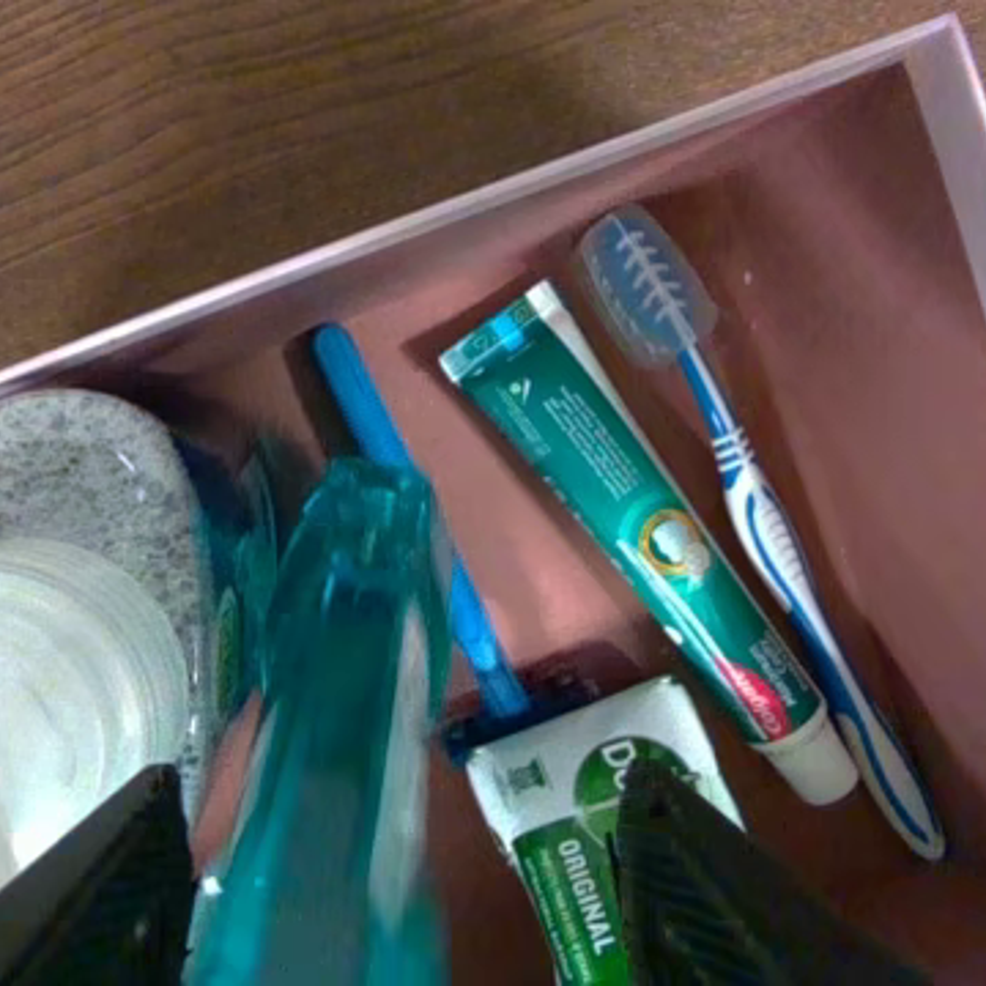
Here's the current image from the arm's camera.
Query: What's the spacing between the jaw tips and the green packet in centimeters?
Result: 12.9 cm.
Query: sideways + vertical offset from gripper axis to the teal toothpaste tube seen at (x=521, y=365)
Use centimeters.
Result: 2.8 cm right, 0.2 cm up.
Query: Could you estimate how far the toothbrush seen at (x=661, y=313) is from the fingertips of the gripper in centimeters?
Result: 15.4 cm.
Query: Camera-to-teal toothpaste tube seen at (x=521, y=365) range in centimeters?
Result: 22.4 cm.
